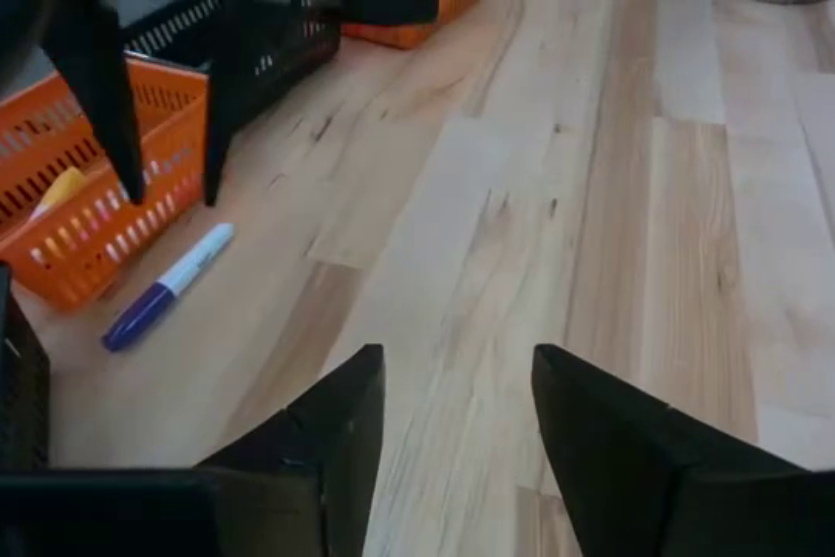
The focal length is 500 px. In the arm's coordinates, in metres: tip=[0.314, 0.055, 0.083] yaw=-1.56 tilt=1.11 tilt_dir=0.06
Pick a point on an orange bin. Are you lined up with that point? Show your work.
Orange bin: pixel (65, 249)
Where the gripper would land if it went straight down: (475, 518)
Gap right in the image: about -0.179 m
Gap up in the image: about 0.107 m
Image right, in the arm's axes = (cos(yaw), sin(yaw)) = (cos(-1.56), sin(-1.56)) = (0.011, -1.000)
Image up, in the arm's axes = (-sin(yaw), cos(yaw)) = (1.000, 0.011)
Move = gap right * image right + gap up * image up = -0.179 * (0.011, -1.000) + 0.107 * (1.000, 0.011) = (0.105, 0.180) m
Goal = tip + move = (0.314, 0.055) + (0.105, 0.180) = (0.419, 0.235) m
Distance to move = sqrt(0.105^2 + 0.180^2) = 0.208 m
Lined up (within 0.02 m)? 0.208 >= 0.02, so no
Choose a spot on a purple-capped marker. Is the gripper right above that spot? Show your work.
Purple-capped marker: pixel (152, 304)
Where the gripper would land if it went straight down: (475, 518)
Gap right in the image: about -0.147 m
Gap up in the image: about 0.097 m
Image right, in the arm's axes = (cos(yaw), sin(yaw)) = (cos(-1.56), sin(-1.56)) = (0.011, -1.000)
Image up, in the arm's axes = (-sin(yaw), cos(yaw)) = (1.000, 0.011)
Move = gap right * image right + gap up * image up = -0.147 * (0.011, -1.000) + 0.097 * (1.000, 0.011) = (0.095, 0.148) m
Goal = tip + move = (0.314, 0.055) + (0.095, 0.148) = (0.409, 0.203) m
Distance to move = sqrt(0.095^2 + 0.148^2) = 0.176 m
Lined up (within 0.02 m)? 0.176 >= 0.02, so no
